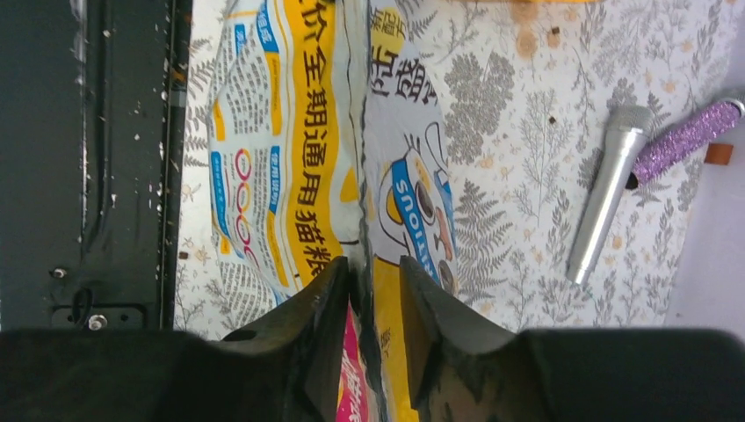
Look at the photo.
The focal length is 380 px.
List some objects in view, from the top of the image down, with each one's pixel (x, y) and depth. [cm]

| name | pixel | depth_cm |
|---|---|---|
| purple glitter microphone | [722, 115] | 50.6 |
| silver microphone | [629, 128] | 45.7 |

